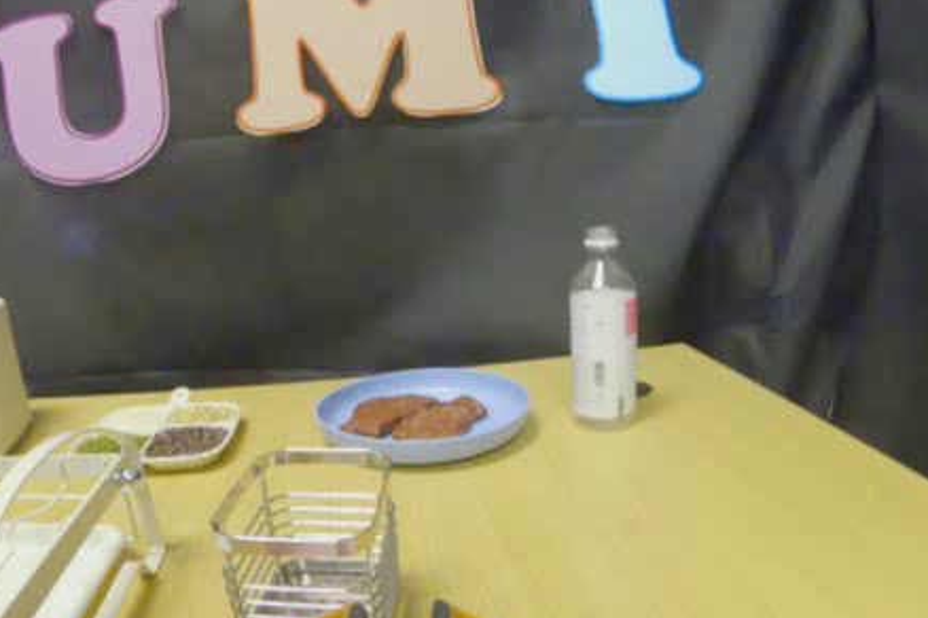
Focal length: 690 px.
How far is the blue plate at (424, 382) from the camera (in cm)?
68.3
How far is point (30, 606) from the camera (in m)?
0.26
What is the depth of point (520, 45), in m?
0.86
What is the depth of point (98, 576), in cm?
38.1
